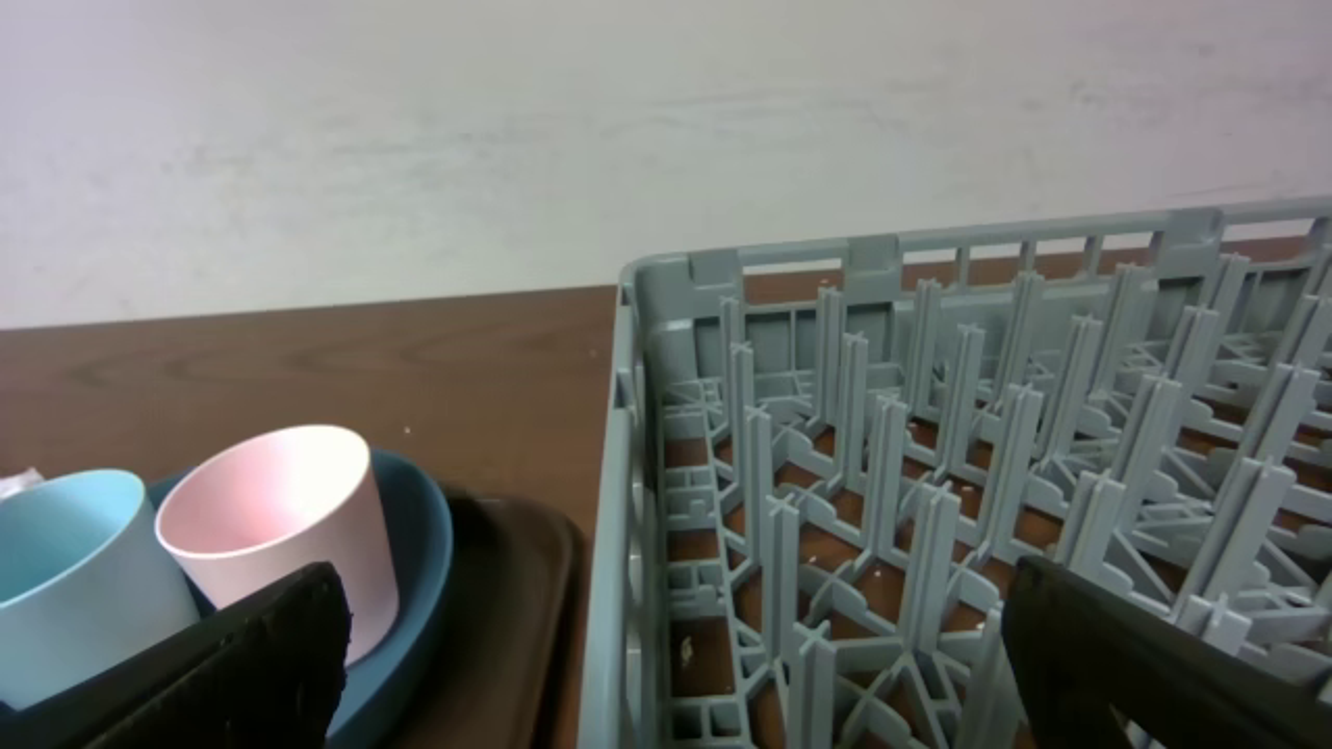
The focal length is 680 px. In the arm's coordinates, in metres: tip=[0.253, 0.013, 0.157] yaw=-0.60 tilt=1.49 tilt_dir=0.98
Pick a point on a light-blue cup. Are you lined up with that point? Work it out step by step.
Light-blue cup: pixel (94, 593)
Going straight down, the gripper lands: below the image
Gap right in the image ≈ -0.206 m
Gap up in the image ≈ 0.098 m
Image right, in the arm's axes = (cos(yaw), sin(yaw)) = (cos(-0.60), sin(-0.60)) = (0.825, -0.565)
Image up, in the arm's axes = (-sin(yaw), cos(yaw)) = (0.565, 0.825)
Move = gap right * image right + gap up * image up = -0.206 * (0.825, -0.565) + 0.098 * (0.565, 0.825) = (-0.115, 0.197) m
Goal = tip + move = (0.253, 0.013) + (-0.115, 0.197) = (0.138, 0.210) m
Length of the move = sqrt((-0.115)^2 + 0.197^2) = 0.228 m
Lined up (within 0.02 m)? 0.228 >= 0.02, so no
